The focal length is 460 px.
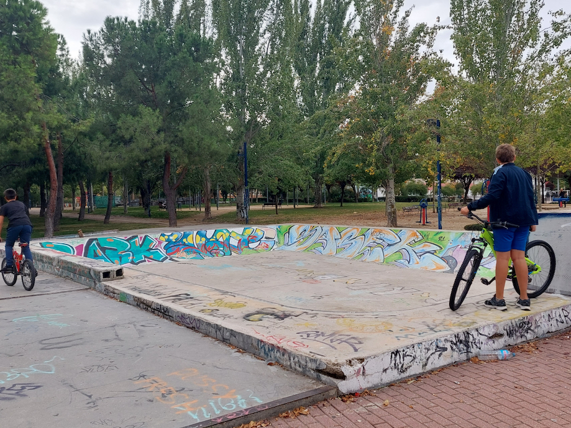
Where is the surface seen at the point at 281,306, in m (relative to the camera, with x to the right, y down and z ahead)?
(-0.05, 1.24, 6.21)

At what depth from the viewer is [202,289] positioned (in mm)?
7678

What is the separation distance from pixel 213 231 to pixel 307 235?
3161mm

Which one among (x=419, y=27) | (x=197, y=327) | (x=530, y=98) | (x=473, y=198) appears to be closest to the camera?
(x=197, y=327)

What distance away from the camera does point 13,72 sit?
18551mm

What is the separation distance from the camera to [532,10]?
1488cm

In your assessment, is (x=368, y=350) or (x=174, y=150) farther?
(x=174, y=150)

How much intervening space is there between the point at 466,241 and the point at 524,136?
6843 mm

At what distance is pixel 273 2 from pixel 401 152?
49.2 ft

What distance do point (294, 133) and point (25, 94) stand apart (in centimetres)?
1570

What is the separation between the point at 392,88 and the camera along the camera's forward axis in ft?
59.2

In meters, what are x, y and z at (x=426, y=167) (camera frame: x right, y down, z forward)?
(5.52, -1.82, 17.96)

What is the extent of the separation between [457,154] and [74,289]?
41.1 feet

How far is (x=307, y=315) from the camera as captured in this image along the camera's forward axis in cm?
565

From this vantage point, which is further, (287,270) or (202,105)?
(202,105)

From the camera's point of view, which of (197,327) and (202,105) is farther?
(202,105)

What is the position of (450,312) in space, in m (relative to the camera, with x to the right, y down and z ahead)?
(1.92, 1.15, 5.32)

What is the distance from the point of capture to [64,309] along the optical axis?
701 centimetres

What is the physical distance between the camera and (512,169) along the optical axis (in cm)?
512

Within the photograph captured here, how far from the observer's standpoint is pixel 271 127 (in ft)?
92.1

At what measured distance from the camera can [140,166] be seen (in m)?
25.2

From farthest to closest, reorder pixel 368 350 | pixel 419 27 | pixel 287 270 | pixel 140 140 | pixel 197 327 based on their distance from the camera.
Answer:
pixel 140 140 → pixel 419 27 → pixel 287 270 → pixel 197 327 → pixel 368 350

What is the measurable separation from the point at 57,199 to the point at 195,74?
33.1 feet
